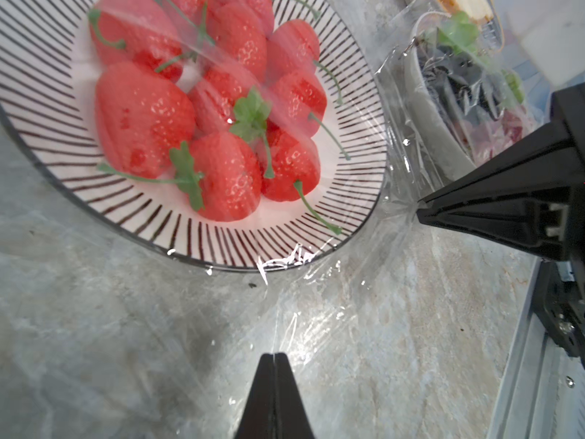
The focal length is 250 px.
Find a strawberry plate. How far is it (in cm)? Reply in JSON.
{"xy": [41, 60], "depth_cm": 9.8}
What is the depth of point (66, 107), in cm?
10.1
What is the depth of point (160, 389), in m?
0.107
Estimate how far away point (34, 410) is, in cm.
9.0
